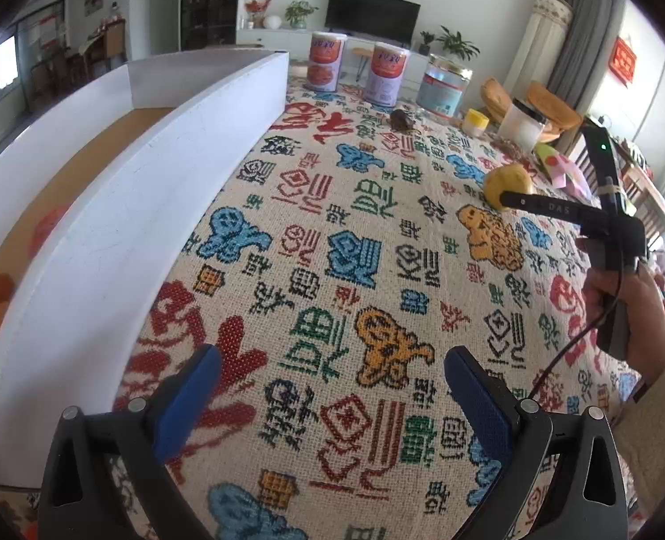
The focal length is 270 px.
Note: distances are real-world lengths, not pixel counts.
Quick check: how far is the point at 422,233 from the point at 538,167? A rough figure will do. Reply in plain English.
Estimated: 46 centimetres.
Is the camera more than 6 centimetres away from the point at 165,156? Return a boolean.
True
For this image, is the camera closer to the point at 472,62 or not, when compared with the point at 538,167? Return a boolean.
False
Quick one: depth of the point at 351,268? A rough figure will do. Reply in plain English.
Around 21 centimetres.
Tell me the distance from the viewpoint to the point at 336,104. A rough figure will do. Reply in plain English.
I'd say 41 centimetres.
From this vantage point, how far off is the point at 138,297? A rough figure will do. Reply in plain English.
Depth: 15 centimetres.
